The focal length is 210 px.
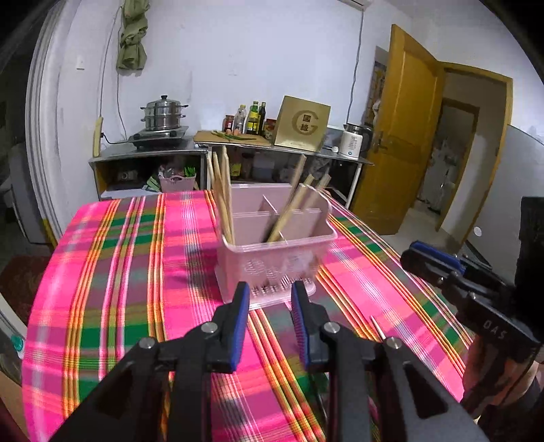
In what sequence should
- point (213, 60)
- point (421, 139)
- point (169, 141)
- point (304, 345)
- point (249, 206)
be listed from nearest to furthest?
point (304, 345), point (249, 206), point (169, 141), point (213, 60), point (421, 139)

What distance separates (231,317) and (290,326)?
20.0 cm

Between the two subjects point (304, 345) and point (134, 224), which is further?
point (134, 224)

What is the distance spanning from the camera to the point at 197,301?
27.2 cm

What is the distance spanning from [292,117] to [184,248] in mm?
1018

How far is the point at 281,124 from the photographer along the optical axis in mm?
1087

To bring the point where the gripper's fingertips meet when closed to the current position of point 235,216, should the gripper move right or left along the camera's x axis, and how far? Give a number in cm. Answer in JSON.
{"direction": "left", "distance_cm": 3.9}

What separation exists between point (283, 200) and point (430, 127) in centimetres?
204.3

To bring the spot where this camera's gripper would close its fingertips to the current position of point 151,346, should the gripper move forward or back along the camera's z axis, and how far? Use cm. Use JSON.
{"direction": "back", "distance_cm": 6.9}

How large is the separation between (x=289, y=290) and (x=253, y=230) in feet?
0.356

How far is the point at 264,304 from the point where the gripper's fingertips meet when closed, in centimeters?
17.1

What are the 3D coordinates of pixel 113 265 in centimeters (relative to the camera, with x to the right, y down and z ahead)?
(-26.9, 5.5, 28.5)

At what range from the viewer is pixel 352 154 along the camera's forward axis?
4.103ft

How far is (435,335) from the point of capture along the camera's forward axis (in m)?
0.250

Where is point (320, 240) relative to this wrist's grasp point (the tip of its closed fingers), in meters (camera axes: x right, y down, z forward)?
(0.062, -0.027, 0.119)

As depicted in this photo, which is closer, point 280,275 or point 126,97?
point 280,275

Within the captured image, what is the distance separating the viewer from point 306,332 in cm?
7.5

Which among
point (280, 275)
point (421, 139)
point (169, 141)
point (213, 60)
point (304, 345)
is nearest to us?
point (304, 345)

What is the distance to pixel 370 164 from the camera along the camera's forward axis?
51.28 inches

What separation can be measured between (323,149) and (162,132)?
1.048m

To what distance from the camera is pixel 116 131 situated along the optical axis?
1.042 m

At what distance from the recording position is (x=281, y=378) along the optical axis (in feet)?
0.653

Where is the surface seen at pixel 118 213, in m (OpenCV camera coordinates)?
(-0.365, -0.049, 0.409)

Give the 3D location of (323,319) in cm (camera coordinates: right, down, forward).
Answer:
(2.3, 3.7, 8.3)

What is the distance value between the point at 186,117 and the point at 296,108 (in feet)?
2.641

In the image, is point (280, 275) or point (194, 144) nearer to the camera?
point (280, 275)

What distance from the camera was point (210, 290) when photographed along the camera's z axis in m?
0.293
